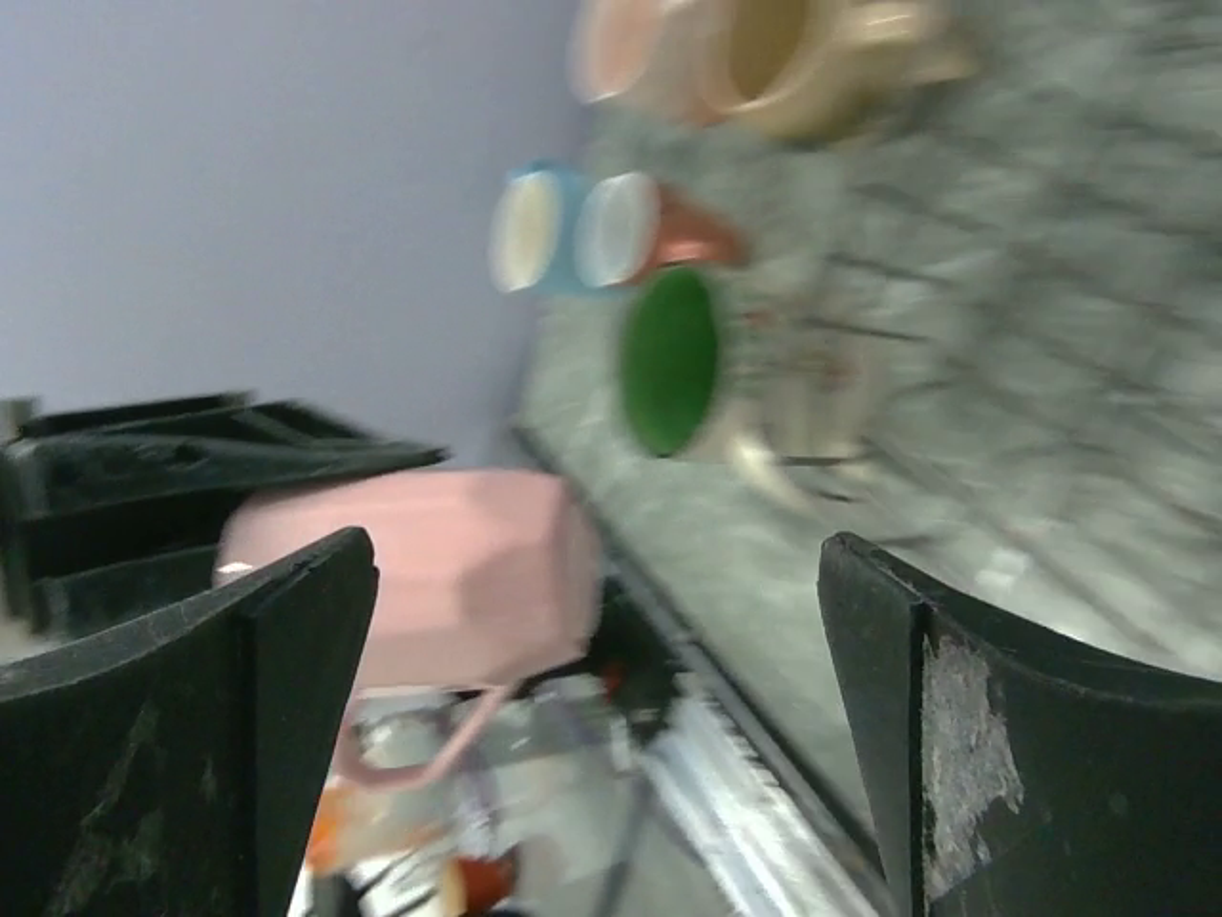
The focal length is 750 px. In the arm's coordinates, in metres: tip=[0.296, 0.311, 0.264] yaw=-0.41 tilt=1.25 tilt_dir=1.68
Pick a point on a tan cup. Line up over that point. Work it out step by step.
Tan cup: at (808, 75)
Where the gripper would land: (1161, 531)
Gap right in the picture: about -0.098 m
Gap up in the picture: about 0.205 m
Picture right, in the arm's axes = (cos(yaw), sin(yaw)) = (cos(-0.41), sin(-0.41)) = (0.917, -0.399)
Picture up, in the arm's axes = (-sin(yaw), cos(yaw)) = (0.399, 0.917)
Move = gap right * picture right + gap up * picture up = -0.098 * (0.917, -0.399) + 0.205 * (0.399, 0.917) = (-0.008, 0.227) m
New position = tip + move = (0.296, 0.311) + (-0.008, 0.227) = (0.288, 0.538) m
Length of the move = sqrt((-0.008)^2 + 0.227^2) = 0.227 m
Lined up already (within 0.02 m)? 0.227 >= 0.02, so no
